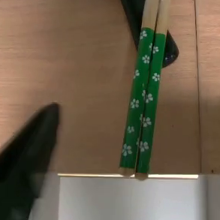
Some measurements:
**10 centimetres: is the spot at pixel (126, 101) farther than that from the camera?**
Yep.

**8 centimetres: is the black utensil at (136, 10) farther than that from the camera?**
Yep.

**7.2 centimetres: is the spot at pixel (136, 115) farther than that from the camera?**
Yep.

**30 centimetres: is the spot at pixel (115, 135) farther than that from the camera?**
Nope.

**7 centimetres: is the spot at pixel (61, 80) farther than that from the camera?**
Yep.

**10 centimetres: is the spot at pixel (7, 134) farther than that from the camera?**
Yep.

